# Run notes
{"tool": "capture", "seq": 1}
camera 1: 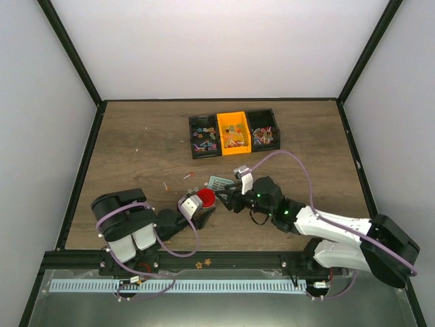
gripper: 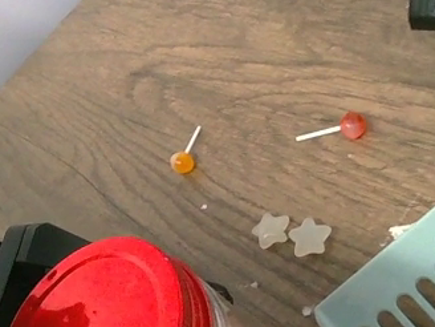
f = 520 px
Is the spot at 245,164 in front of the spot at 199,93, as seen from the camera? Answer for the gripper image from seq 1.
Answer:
Yes.
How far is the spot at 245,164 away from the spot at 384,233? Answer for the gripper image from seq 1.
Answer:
That's roughly 4 in.
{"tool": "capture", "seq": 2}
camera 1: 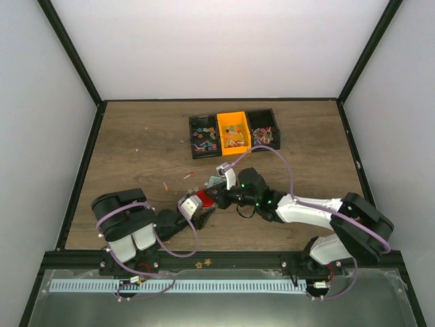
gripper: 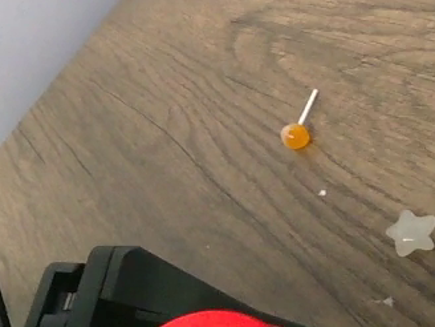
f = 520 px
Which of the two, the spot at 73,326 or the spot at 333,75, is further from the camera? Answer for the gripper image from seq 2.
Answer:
The spot at 333,75 is further.
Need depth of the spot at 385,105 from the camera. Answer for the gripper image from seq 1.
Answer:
It's roughly 12 in from the lens.
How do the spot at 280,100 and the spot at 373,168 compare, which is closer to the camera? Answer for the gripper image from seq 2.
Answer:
The spot at 373,168, it seems.
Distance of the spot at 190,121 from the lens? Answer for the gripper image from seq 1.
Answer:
Estimated at 15 in.
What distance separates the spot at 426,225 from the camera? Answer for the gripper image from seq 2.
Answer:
Maybe 9 in.
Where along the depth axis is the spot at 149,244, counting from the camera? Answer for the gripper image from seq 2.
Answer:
Somewhere near 13 in.
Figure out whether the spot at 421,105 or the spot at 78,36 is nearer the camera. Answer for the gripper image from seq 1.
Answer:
Should be the spot at 421,105.
